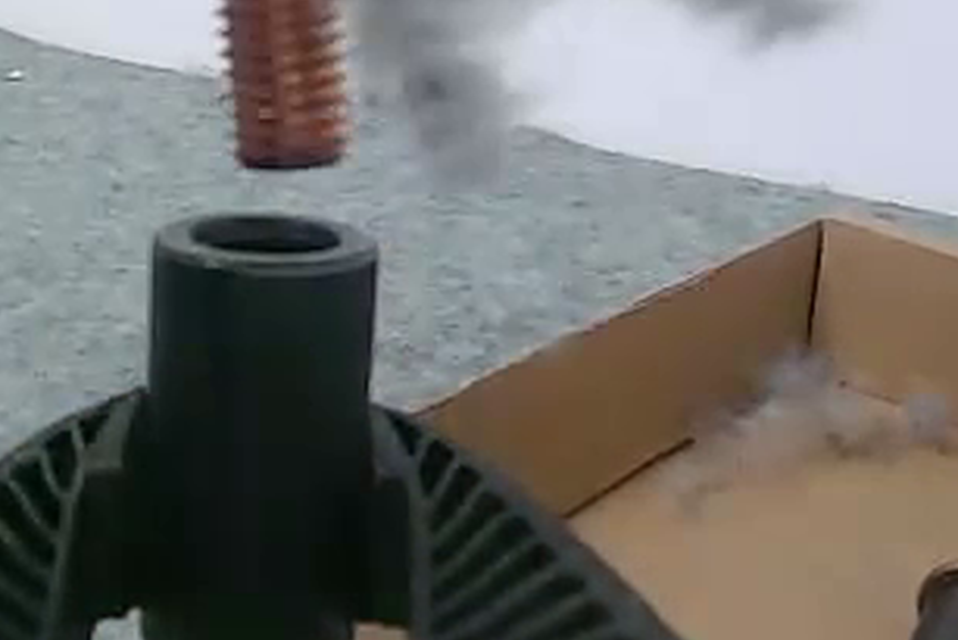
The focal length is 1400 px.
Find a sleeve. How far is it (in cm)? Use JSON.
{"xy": [263, 394], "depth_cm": 11.2}
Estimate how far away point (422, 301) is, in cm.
42.1
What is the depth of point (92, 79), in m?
0.636
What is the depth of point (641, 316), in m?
0.320
